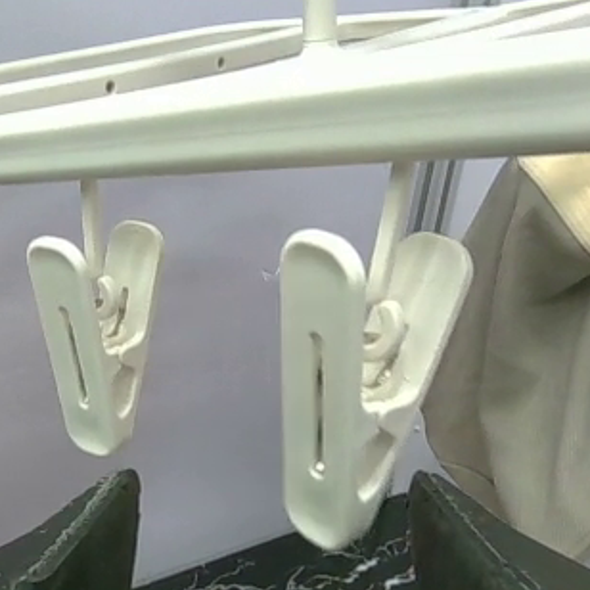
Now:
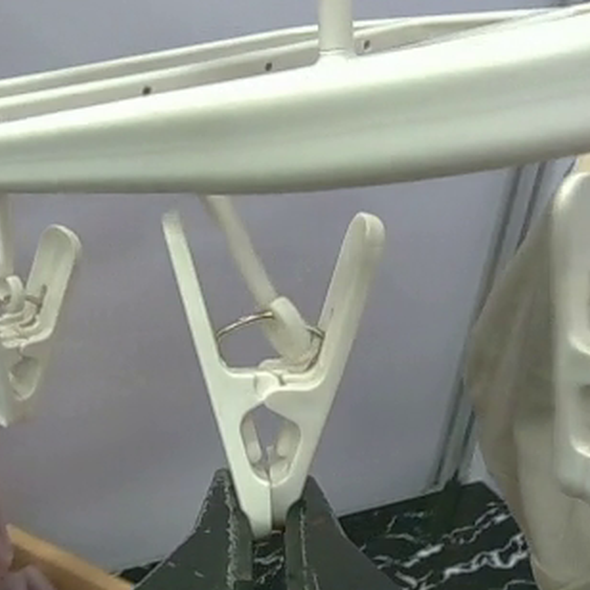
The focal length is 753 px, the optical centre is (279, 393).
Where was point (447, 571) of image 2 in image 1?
[387, 583]
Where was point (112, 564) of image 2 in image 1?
out of view
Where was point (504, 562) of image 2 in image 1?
hidden
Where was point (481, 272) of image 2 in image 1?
hidden
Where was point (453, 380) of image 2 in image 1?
hidden
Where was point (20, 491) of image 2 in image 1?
out of view
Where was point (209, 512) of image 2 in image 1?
on the gripper
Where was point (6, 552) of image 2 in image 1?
out of view
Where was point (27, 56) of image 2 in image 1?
out of view
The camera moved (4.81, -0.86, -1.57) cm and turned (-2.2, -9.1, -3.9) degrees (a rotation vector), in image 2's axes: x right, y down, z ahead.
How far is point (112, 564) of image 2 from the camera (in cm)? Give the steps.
Match in image 1: out of view, so can't triangulate
Estimated depth ≈ 74.4 cm
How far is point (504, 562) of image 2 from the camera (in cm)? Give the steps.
Match in image 1: hidden, so can't triangulate
Estimated depth ≈ 77.6 cm
